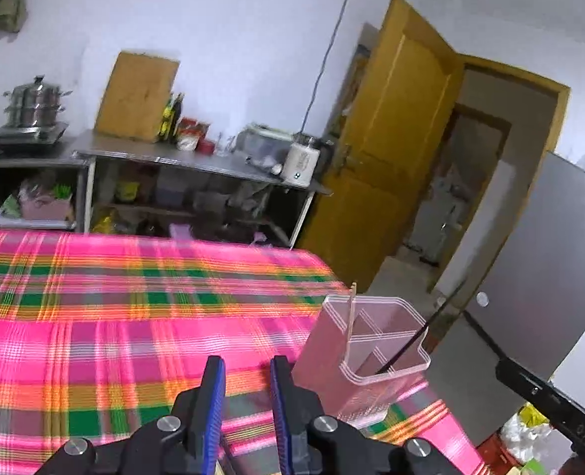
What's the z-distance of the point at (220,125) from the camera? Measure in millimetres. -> 1572 mm.
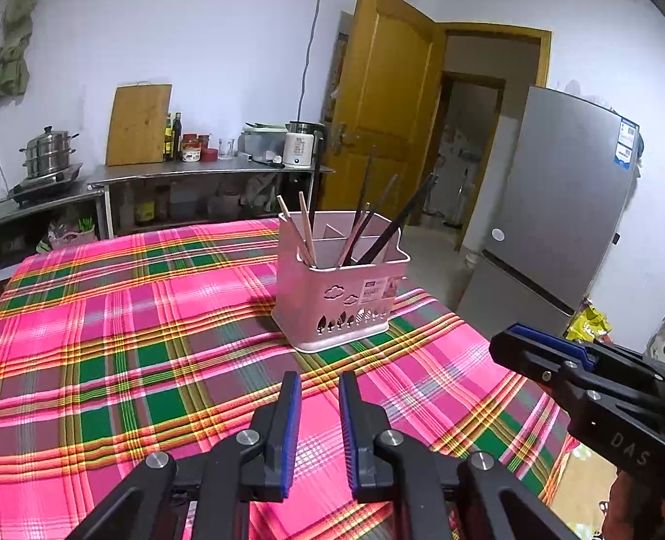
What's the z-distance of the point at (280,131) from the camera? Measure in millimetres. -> 1445 mm.
